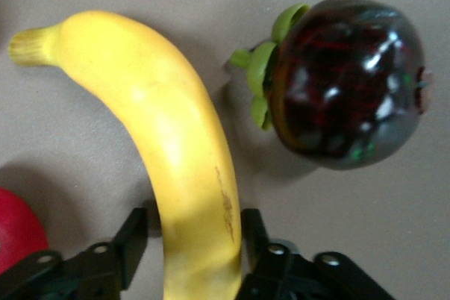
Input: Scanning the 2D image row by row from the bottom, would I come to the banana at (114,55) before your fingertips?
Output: No.
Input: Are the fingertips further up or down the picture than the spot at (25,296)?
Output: In the picture, the fingertips appear further up.
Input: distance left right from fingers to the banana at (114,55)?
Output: My estimate is 1.1 inches to the left.
